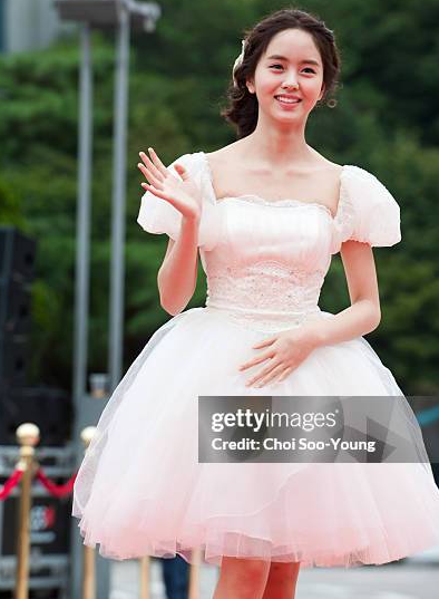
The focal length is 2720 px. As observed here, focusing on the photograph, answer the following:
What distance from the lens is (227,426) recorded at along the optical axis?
7050 mm

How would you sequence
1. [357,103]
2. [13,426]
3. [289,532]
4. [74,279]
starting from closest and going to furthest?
[289,532] → [13,426] → [74,279] → [357,103]

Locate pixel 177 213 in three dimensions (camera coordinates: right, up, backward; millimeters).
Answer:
(-114, 234, -7435)

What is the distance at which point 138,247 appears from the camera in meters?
57.5

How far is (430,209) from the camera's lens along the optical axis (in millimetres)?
65339

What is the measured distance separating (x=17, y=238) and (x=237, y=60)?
14.7 metres

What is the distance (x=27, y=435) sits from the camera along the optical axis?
14.4 metres

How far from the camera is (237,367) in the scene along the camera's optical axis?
716 cm

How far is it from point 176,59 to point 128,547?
222 ft

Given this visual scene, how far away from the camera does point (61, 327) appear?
59792 mm

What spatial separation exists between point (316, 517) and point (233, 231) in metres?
0.86

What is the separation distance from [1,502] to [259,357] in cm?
1438

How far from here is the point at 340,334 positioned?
7.28 metres

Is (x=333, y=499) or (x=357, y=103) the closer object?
(x=333, y=499)

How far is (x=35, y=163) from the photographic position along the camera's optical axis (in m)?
63.0

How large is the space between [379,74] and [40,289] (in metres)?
22.9

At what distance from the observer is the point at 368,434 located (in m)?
7.26

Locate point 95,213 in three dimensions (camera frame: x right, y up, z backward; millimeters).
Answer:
(-2742, 1894, -60125)

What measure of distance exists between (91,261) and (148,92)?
11.2 m

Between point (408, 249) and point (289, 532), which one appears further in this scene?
point (408, 249)

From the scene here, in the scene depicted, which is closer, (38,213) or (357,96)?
(38,213)

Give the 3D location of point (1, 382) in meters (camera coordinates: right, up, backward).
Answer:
(-1.77, -0.67, -22.13)

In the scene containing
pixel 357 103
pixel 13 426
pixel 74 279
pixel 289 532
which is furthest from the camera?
pixel 357 103
